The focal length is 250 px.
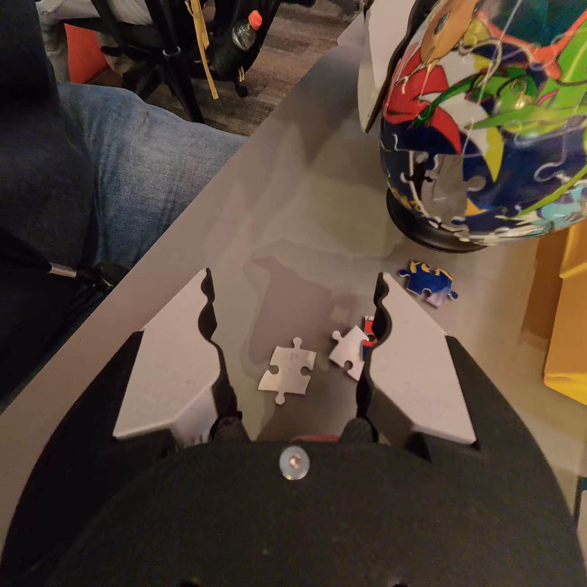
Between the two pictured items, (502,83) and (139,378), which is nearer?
(139,378)

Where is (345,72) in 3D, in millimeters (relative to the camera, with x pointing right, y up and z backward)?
(58, 250, -279)

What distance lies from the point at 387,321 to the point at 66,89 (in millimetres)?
418

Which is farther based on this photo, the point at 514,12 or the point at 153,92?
the point at 153,92

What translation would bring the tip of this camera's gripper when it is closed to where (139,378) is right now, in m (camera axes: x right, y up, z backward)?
(-0.044, -0.039, 0.082)

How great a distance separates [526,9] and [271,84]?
1765 mm

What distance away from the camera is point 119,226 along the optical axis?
0.280 metres

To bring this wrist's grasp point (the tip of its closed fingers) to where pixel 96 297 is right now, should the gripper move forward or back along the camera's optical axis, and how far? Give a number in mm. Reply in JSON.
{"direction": "forward", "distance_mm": 102}

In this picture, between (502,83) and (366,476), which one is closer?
(366,476)

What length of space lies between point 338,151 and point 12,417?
1.013 ft

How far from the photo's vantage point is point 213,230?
20.0 cm

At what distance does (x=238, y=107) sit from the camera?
4.486 feet

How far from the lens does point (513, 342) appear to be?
155 mm

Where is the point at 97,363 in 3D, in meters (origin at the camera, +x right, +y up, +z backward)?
(-0.128, -0.046, -0.161)

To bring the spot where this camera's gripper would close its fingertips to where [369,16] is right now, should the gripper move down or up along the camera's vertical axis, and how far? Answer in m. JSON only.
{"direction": "up", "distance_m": 0.133}

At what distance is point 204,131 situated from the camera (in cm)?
32.1

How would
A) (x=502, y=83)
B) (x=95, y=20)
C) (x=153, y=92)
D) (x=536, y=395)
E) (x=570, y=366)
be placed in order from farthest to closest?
(x=153, y=92)
(x=95, y=20)
(x=536, y=395)
(x=570, y=366)
(x=502, y=83)

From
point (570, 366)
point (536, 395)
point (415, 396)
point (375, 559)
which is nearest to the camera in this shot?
point (375, 559)

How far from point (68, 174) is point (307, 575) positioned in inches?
12.27

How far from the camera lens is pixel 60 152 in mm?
214

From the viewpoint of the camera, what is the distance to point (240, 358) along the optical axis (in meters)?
0.159

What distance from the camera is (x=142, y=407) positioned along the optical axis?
63mm

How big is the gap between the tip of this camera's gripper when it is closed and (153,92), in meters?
1.873

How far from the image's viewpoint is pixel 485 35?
0.300 feet

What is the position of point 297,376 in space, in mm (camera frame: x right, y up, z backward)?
(3, -51, -151)

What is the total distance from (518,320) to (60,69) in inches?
69.60
